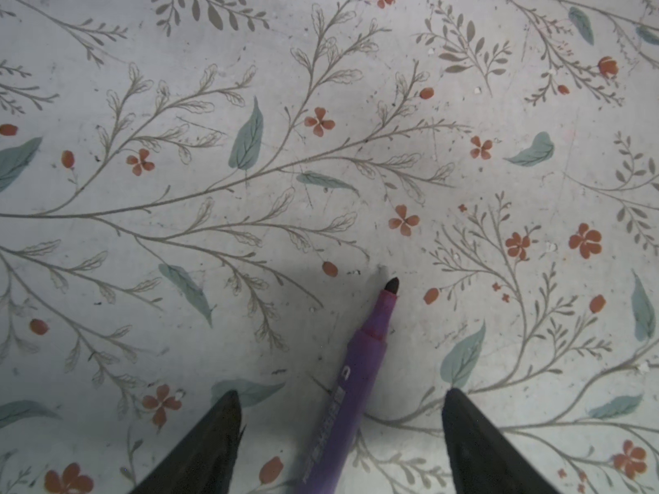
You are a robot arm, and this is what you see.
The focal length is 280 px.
Tell me the along-axis distance from the gripper's tips to the purple pen at (x=356, y=371). Round it. Spell it out. two centimetres
